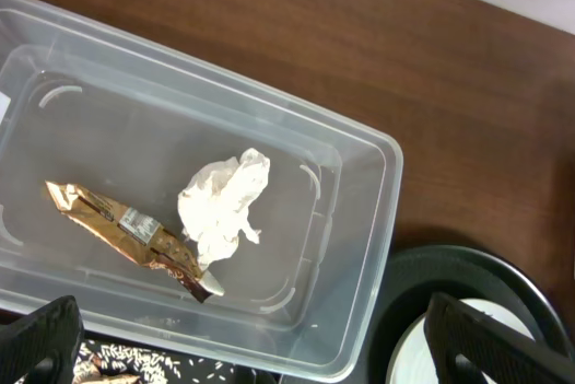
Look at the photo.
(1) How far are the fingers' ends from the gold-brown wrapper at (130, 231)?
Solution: 22.9 cm
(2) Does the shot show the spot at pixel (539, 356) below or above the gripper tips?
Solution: below
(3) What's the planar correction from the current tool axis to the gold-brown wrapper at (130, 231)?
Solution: left 10.6 cm, down 9.2 cm
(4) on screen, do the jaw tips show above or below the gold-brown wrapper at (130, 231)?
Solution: below
